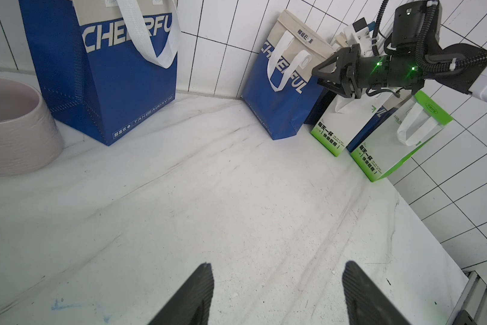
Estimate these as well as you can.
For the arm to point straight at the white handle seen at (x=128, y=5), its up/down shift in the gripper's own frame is 13.5 centimetres up.
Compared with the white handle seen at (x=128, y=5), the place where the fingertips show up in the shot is lower.
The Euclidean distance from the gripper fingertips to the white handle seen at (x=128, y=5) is 36.0 centimetres.
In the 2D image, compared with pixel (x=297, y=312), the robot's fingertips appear higher.
